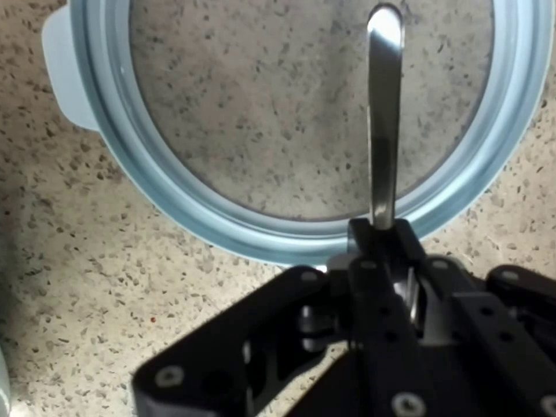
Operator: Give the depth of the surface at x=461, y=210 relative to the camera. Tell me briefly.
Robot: 19.0 cm or so.
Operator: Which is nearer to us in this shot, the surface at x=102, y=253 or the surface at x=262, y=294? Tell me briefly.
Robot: The surface at x=262, y=294, I think.
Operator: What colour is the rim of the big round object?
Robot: Light blue
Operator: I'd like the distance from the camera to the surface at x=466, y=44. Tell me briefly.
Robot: It's 17.9 cm away.
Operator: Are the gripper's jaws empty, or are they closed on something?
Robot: The gripper appears to be closed on the end of a shiny metal utensil handle.
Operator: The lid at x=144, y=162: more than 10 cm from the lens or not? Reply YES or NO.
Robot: YES
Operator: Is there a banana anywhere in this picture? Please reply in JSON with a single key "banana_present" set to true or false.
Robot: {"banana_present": false}
